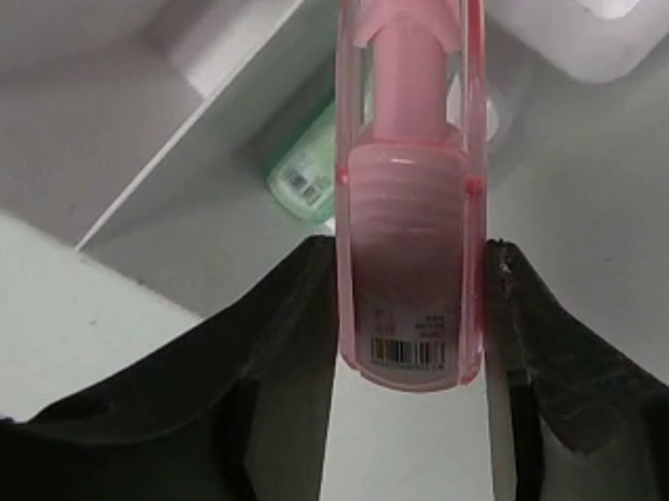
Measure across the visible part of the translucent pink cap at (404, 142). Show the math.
Real span ≈ 2.4 cm
Endpoints: (338, 142), (485, 142)
Span in pixels = 485 − 338 = 147 px
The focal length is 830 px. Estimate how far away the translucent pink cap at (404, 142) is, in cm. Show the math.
Depth = focal length × real span / span in pixels = 830 × 2.4 / 147 = 13.6 cm
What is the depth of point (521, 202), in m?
0.26
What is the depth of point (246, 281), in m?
0.22
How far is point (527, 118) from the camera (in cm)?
24.9
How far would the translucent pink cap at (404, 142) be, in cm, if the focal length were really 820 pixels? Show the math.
Depth = focal length × real span / span in pixels = 820 × 2.4 / 147 = 13.4 cm
